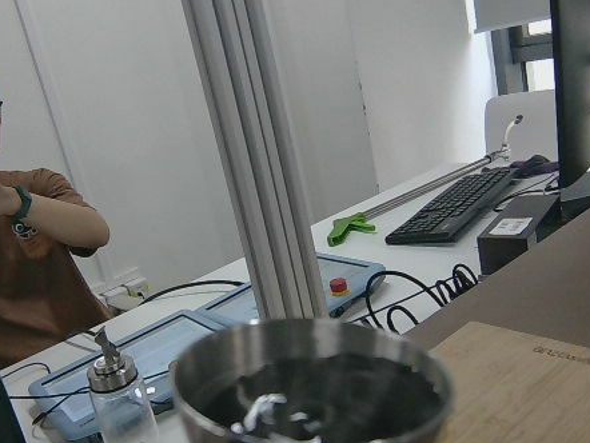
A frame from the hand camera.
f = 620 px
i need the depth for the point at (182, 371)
8.9 in
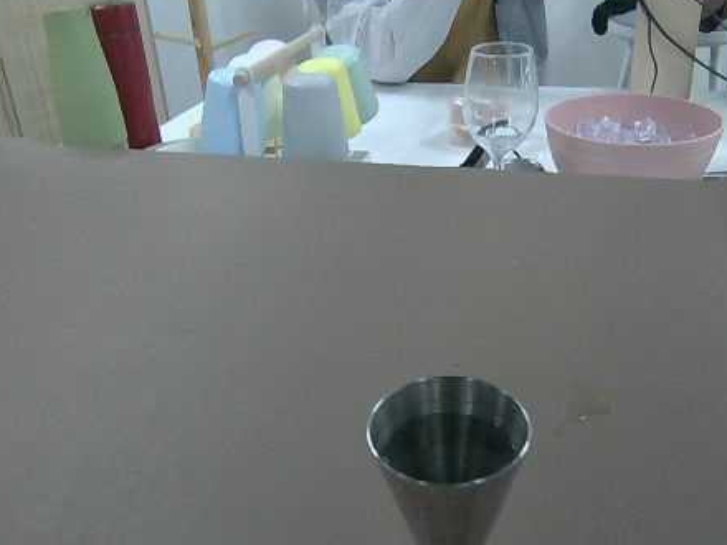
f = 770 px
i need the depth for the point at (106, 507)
14.3 in
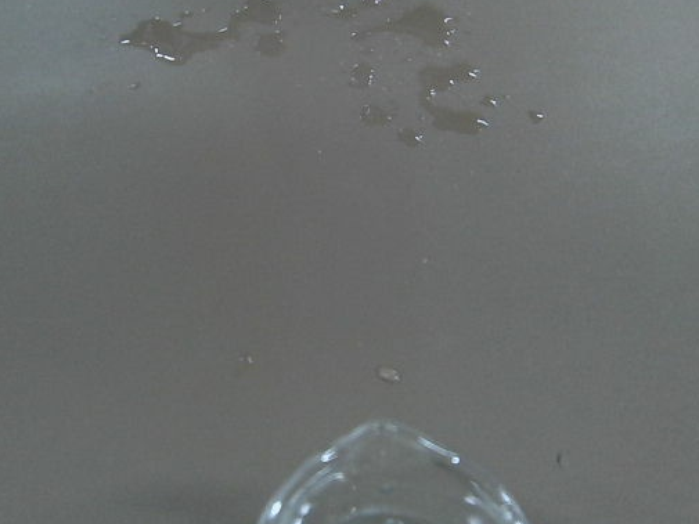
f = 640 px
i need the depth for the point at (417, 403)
8.2 in
